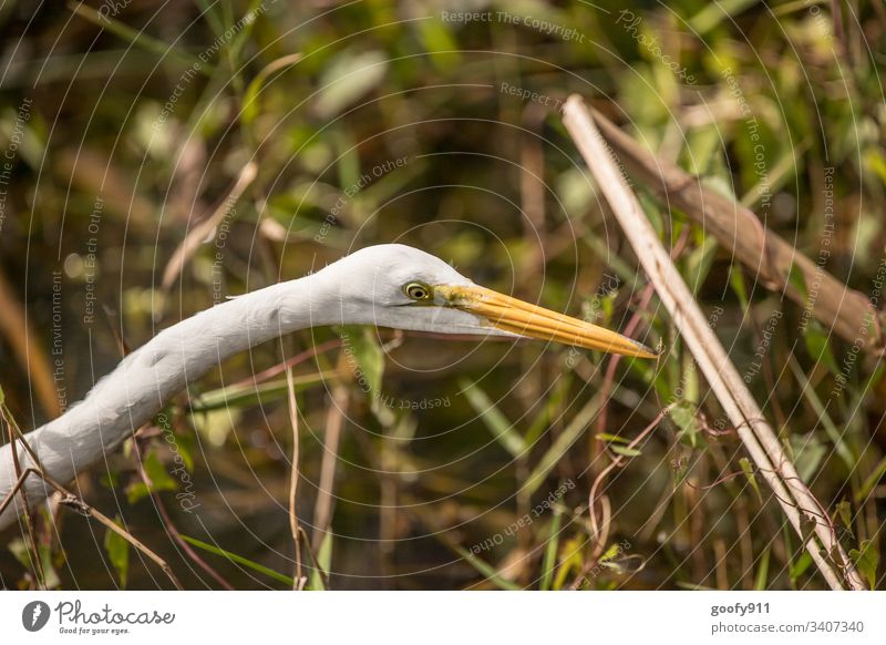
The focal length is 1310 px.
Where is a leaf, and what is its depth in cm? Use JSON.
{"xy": [239, 560], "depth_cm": 71.2}
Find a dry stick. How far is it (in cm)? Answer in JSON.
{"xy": [709, 351], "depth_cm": 72.3}
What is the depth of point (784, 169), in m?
0.85
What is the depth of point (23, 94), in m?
0.94
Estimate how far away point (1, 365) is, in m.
0.91
